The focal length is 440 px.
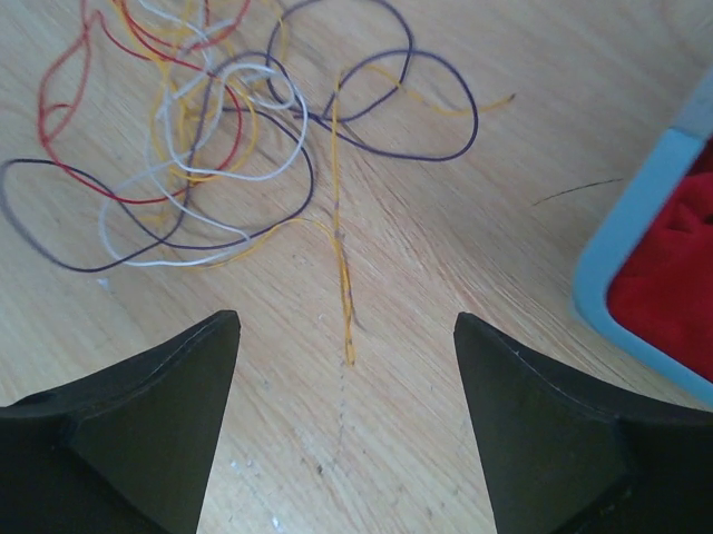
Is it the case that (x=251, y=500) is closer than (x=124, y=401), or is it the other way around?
(x=124, y=401)

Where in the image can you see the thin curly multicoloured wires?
(202,145)

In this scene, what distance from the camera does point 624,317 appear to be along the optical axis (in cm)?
13.8

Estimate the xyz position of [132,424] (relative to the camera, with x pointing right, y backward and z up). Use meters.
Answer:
(-0.043, -0.079, -0.029)

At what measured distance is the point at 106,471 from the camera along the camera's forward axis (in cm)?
7.1

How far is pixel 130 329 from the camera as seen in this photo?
0.27m

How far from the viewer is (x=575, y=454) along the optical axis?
0.220ft

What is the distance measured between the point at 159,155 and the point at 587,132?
25.2 cm

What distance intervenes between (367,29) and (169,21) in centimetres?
14.3

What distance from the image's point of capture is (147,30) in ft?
0.96

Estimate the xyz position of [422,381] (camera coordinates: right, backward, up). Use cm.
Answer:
(3.0, -22.1, -5.7)

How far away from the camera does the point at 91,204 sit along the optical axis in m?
0.29

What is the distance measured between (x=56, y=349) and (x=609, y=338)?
1.048ft

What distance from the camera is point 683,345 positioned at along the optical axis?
0.13m

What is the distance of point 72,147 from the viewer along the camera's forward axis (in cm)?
29.9

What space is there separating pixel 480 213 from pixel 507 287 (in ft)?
0.13

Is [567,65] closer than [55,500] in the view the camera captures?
No

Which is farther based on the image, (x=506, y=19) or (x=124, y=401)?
(x=506, y=19)
